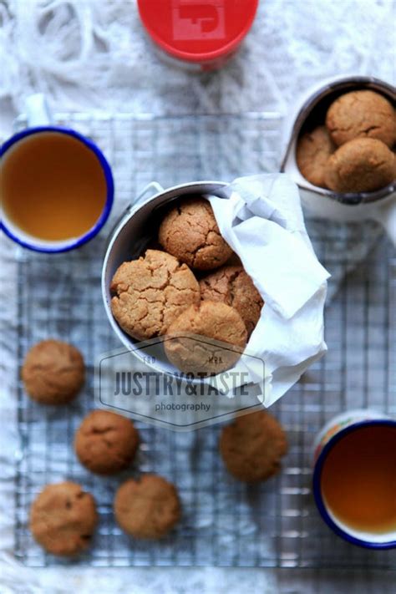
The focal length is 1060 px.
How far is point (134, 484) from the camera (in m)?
0.717
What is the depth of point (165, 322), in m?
0.578
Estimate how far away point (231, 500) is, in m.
0.725
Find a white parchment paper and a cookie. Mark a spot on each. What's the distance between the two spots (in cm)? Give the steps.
White parchment paper: at (276, 277), depth: about 57.9 cm
Cookie: at (152, 293), depth: about 58.0 cm
Difference across the image: about 6.8 cm
Depth difference = 58.0 - 57.9 = 0.1 cm
Straight-line distance = sqrt(difference across the image^2 + depth difference^2) = sqrt(6.8^2 + 0.1^2) = 6.8 cm
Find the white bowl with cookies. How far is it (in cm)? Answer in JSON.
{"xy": [219, 285], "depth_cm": 59.5}
